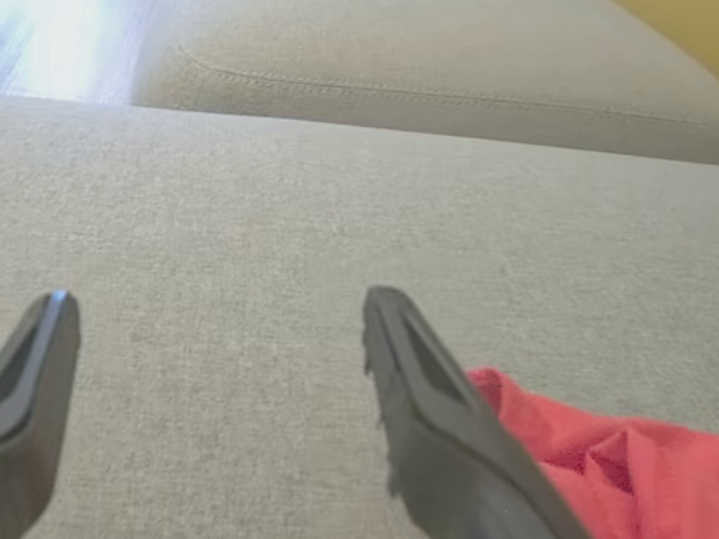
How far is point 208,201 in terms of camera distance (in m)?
0.322

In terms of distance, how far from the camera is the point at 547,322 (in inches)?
11.63

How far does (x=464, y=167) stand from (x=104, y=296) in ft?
0.731

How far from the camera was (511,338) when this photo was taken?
0.925ft

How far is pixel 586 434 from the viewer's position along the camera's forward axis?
0.205 meters

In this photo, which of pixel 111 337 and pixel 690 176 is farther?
pixel 690 176

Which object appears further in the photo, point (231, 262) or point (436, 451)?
point (231, 262)

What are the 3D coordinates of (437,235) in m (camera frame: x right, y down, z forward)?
(0.033, -0.015, 0.333)

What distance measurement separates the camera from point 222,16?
0.633 metres

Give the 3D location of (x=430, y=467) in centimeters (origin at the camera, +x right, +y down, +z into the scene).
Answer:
(0.7, 2.2, 8.3)

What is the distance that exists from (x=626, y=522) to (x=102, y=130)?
1.016ft

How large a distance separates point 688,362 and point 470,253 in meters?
0.090

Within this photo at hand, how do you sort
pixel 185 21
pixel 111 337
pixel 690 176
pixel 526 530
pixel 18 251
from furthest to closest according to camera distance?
pixel 185 21, pixel 690 176, pixel 18 251, pixel 111 337, pixel 526 530

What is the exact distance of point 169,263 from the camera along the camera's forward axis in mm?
278

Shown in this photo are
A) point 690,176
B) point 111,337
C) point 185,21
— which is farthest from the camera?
point 185,21

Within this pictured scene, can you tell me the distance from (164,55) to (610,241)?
418 millimetres

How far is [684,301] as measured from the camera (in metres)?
0.326

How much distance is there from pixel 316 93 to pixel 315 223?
29.4 centimetres

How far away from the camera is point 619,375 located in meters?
0.279

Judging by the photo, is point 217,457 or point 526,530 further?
point 217,457

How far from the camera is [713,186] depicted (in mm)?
445

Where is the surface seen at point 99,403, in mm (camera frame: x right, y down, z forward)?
(-81, 42, 216)

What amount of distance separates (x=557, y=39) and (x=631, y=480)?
601 mm
